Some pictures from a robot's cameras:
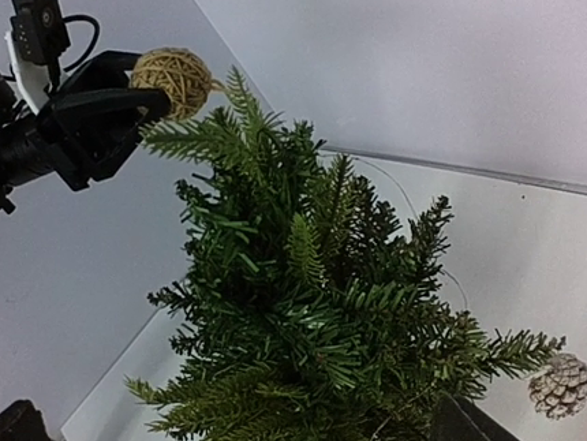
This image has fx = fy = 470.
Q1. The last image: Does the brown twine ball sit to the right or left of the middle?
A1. Left.

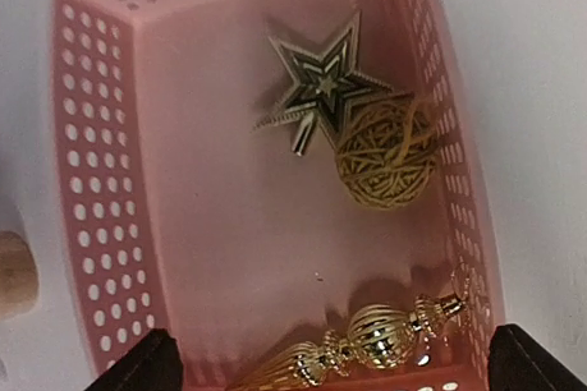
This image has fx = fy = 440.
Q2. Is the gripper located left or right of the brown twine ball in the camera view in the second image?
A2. Left.

